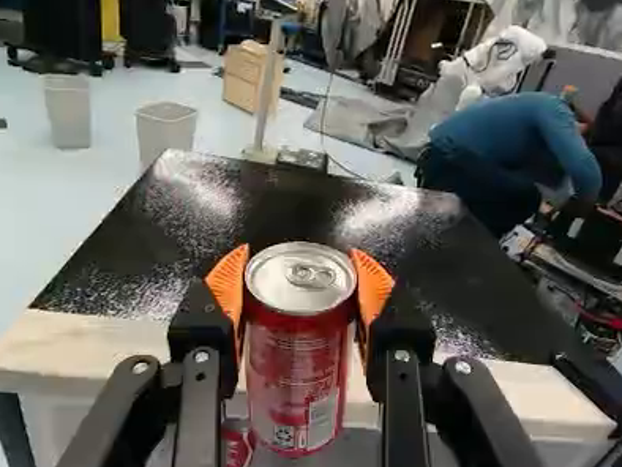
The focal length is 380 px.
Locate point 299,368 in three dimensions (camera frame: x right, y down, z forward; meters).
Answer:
(-0.005, 0.060, 0.176)

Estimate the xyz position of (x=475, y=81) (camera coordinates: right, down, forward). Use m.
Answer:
(0.974, -0.902, 2.175)

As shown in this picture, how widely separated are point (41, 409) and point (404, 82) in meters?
6.099

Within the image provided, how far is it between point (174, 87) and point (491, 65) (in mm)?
3271

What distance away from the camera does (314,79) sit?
19.719ft

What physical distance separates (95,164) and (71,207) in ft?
1.664

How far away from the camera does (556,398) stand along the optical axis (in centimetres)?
29.9

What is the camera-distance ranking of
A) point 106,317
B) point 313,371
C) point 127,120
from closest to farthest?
point 313,371 < point 106,317 < point 127,120

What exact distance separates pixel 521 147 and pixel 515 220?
33.3cm

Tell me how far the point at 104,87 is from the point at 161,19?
1407 millimetres

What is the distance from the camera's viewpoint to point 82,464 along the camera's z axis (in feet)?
0.319

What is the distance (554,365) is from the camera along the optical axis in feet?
1.076

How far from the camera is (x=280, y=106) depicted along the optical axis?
4124 millimetres

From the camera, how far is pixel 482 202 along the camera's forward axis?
1786 mm

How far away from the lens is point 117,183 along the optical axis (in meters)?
1.978

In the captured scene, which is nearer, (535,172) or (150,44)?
(535,172)

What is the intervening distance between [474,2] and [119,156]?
14.420 ft

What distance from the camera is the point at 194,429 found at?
0.352 feet

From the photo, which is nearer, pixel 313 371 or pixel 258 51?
pixel 313 371

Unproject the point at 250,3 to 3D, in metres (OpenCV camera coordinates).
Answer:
(-1.034, -3.915, 6.111)

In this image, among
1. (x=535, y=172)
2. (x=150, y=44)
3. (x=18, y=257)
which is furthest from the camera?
(x=150, y=44)

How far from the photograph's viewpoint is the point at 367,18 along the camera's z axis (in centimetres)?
775.9
